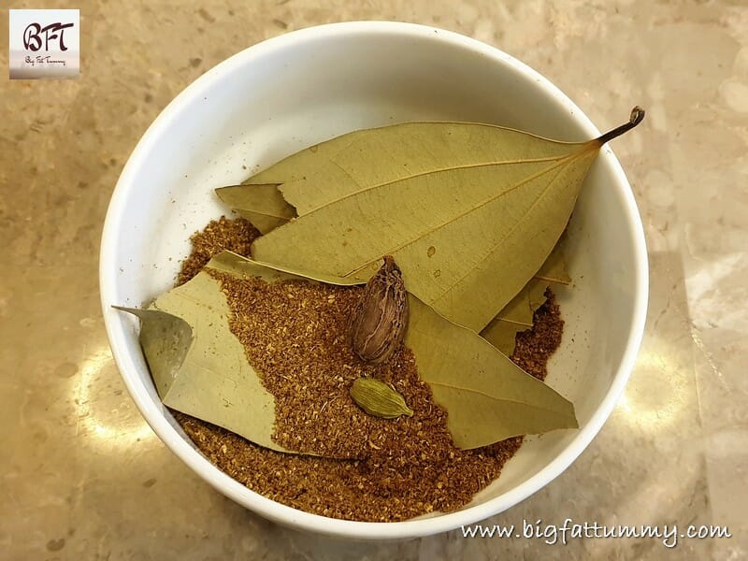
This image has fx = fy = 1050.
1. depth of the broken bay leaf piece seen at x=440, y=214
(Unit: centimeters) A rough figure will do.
27
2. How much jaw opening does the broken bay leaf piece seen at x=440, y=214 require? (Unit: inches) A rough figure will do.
2
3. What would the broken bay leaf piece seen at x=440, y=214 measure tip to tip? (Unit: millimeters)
107
